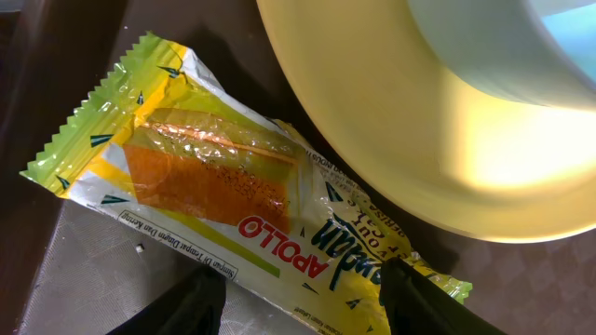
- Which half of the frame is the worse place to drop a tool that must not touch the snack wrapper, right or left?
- Left.
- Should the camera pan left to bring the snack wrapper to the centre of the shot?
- Yes.
